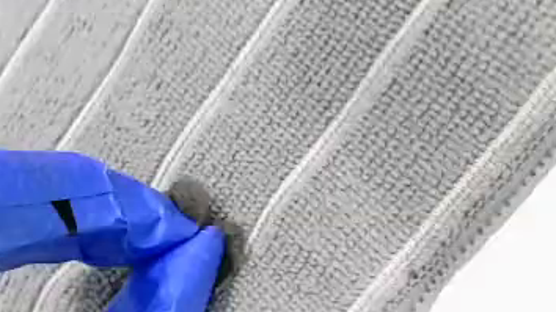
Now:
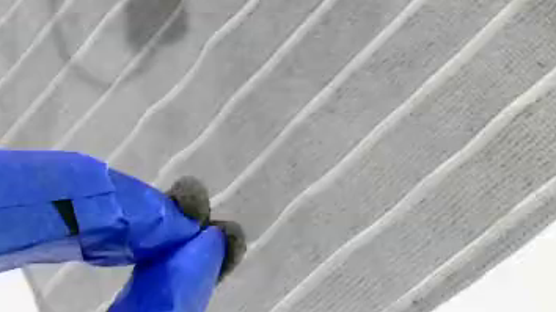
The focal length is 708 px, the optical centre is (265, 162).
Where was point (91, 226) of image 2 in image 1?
on the gripper
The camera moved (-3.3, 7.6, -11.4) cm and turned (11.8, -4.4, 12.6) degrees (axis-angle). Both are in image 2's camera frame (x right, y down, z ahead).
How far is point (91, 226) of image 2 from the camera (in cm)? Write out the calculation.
In image 1: it moves with the camera, so can't triangulate
Estimated depth ≈ 10.3 cm
